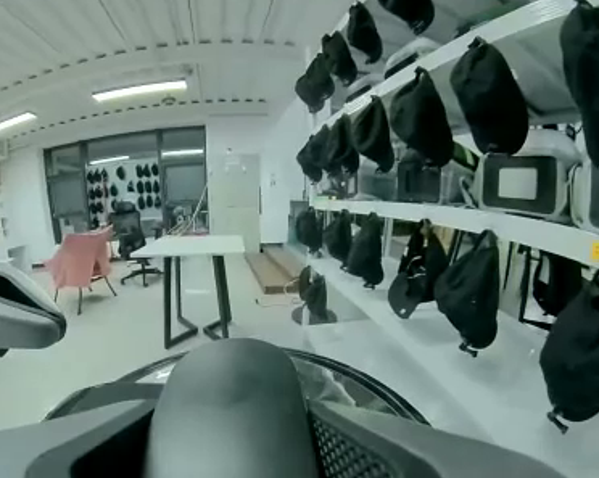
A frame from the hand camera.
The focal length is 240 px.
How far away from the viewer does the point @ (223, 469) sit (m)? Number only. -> 0.05
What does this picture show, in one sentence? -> A bright room seen from a gripper camera, with rows of black fabric items hanging from white shelves on the right and a table and chairs further back.
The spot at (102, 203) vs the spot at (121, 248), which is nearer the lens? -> spot at (121, 248)
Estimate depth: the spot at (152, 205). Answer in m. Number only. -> 4.20
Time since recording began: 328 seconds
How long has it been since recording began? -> It has been 328 seconds since recording began.
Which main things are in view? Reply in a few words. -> Black hanging fabric items, white shelves, table, pink chair, black office chair, ceiling lights
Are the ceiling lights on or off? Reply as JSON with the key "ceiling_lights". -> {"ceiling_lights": "on"}
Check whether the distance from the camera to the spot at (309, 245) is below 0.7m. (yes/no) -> No.
